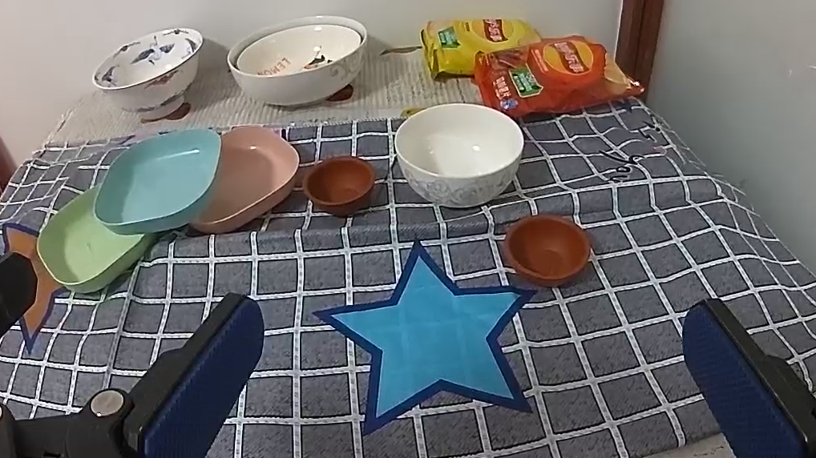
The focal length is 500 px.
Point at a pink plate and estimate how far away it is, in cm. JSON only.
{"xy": [252, 174], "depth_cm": 49.6}
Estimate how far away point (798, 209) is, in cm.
49.8
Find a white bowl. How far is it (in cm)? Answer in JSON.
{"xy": [458, 152], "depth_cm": 51.2}
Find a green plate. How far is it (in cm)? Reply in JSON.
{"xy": [86, 244], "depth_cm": 40.5}
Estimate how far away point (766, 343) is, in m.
0.33
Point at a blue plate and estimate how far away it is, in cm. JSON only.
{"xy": [160, 180], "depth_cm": 44.5}
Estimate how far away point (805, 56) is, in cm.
46.0
